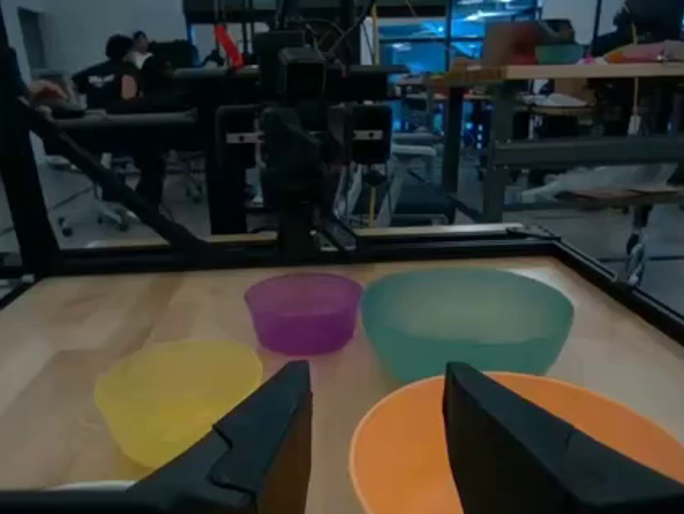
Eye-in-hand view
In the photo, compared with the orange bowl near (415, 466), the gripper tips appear higher.
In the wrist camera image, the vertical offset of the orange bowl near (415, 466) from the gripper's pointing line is 15.6 cm down.
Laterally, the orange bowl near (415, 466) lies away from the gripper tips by 5.0 cm to the right.
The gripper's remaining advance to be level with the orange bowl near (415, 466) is 16.8 cm.
